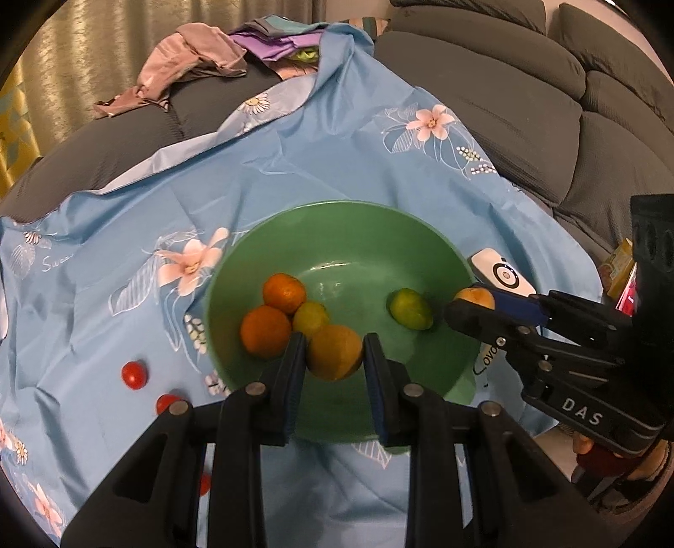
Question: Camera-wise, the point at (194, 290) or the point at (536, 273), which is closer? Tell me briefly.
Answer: The point at (194, 290).

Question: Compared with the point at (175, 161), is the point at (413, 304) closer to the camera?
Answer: yes

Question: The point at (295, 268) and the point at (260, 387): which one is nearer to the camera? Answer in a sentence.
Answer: The point at (260, 387) is closer.

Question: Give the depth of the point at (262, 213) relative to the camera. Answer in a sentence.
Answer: The point at (262, 213) sits about 342 mm away.

